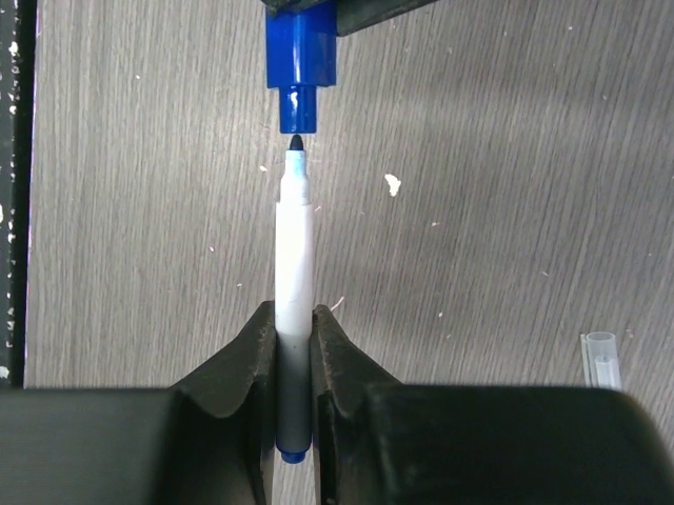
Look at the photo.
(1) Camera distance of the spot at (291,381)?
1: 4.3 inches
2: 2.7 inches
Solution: 1
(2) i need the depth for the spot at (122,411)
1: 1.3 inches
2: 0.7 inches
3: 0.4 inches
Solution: 1
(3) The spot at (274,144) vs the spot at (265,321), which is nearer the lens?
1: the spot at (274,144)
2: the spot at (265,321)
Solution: 2
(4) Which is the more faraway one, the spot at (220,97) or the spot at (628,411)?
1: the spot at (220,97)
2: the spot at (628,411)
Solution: 1
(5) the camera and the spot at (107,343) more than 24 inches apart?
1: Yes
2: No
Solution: 2
